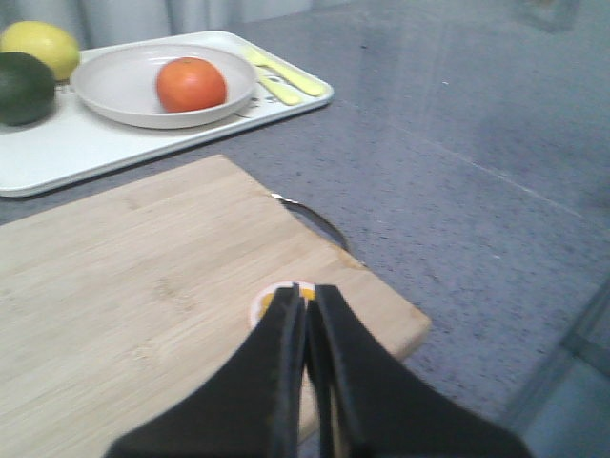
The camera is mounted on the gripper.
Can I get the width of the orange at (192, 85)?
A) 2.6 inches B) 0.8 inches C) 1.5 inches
A)

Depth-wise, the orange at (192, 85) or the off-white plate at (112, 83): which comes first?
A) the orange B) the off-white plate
A)

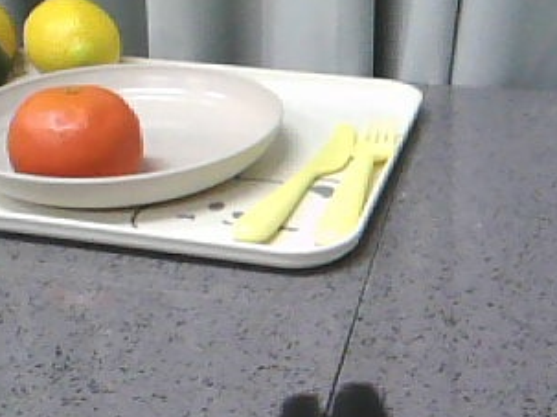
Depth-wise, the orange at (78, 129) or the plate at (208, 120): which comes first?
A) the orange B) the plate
A)

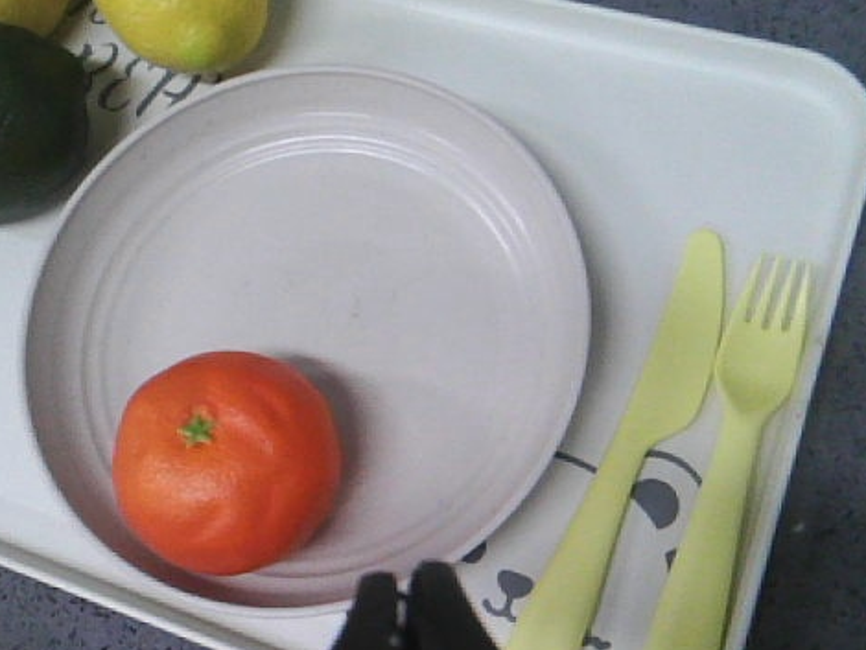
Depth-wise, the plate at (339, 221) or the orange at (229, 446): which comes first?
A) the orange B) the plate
A)

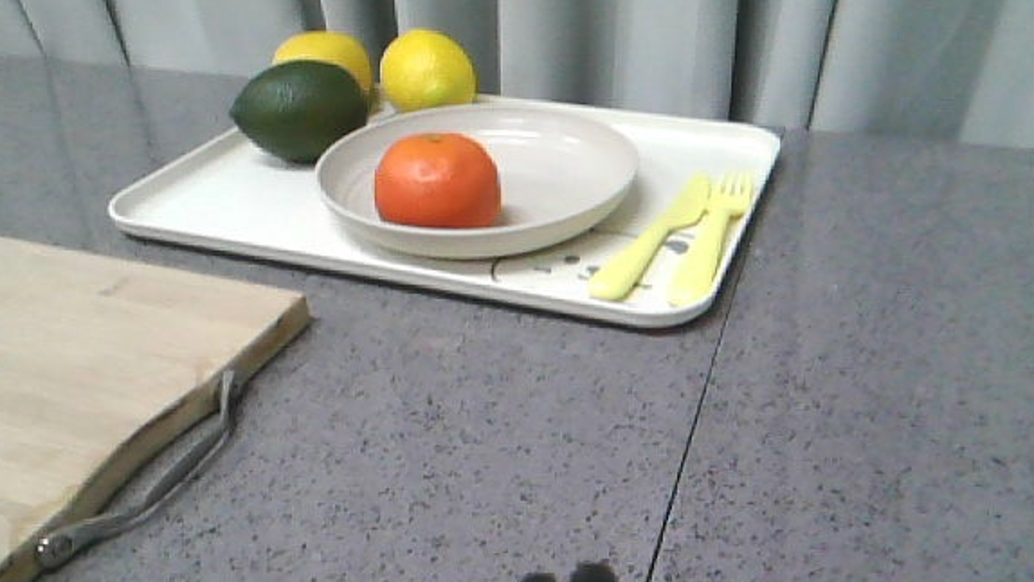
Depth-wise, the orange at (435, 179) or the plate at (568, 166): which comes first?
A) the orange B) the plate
A)

